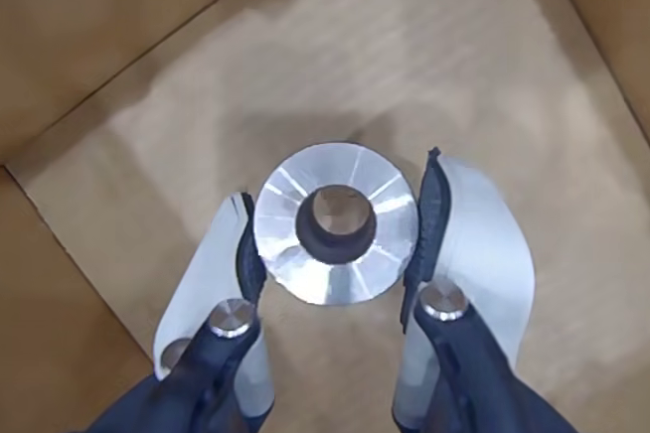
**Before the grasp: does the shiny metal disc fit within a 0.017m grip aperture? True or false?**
False

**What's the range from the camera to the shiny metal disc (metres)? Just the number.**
0.122

